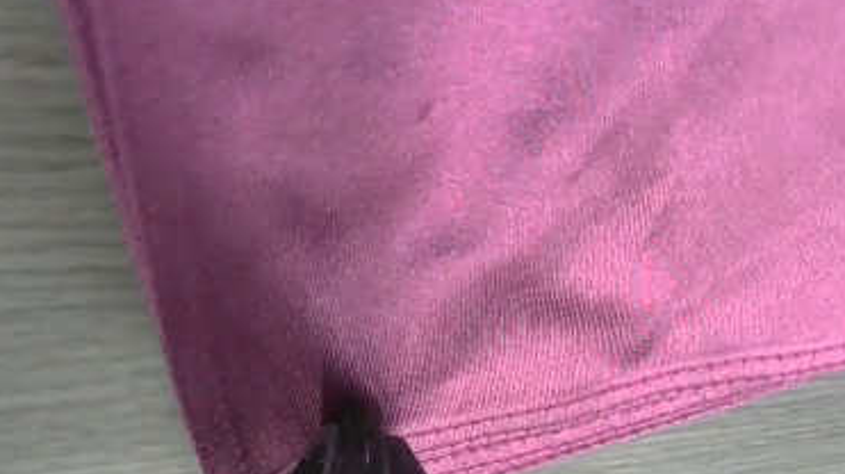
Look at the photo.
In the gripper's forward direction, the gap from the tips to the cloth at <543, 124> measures 0.02 metres.
